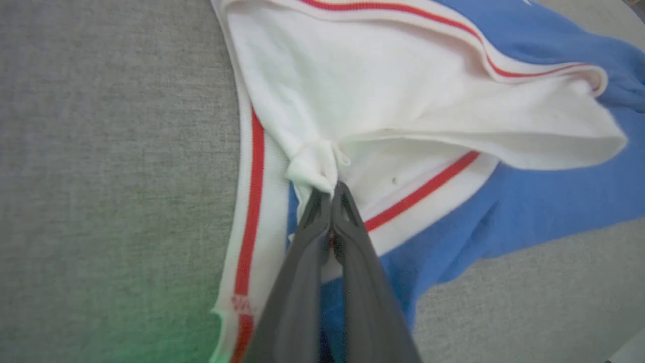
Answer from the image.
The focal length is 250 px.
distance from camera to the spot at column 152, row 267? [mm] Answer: 74 millimetres, roughly.
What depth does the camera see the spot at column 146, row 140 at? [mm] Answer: Roughly 80 millimetres.
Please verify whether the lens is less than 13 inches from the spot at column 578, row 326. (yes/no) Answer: yes
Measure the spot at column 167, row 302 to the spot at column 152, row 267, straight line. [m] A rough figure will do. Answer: About 0.01 metres, straight-line.
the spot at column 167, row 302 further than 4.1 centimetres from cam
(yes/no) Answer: yes
